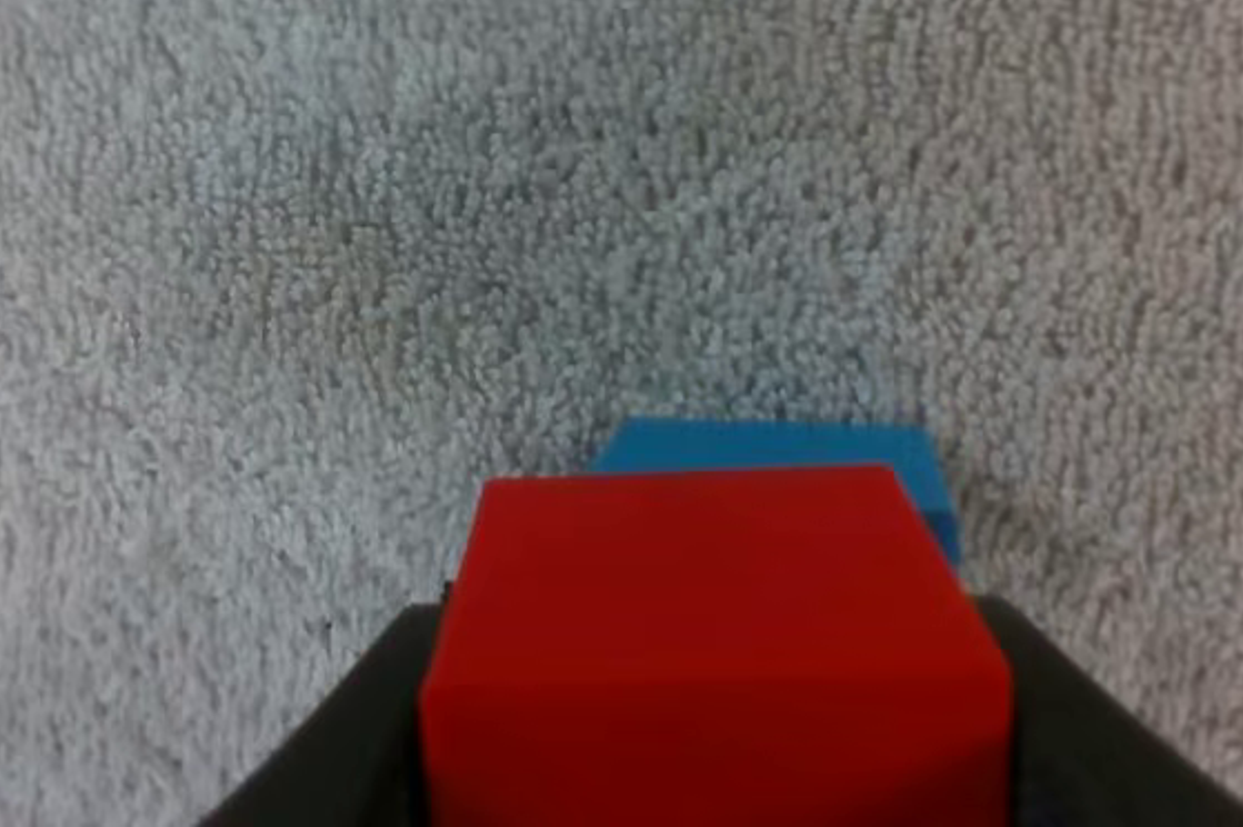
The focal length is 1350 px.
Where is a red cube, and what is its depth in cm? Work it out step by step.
Location: (734, 648)
Edges: (439, 646), (995, 646)
Size in the image = 995 - 439 = 556 px
Actual size ≈ 3.8 cm
Depth = focal length × actual size / size in the image = 1350 × 3.8 / 556 = 9.2 cm
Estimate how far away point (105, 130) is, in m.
0.184
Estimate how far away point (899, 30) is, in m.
0.170
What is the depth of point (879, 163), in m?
0.172
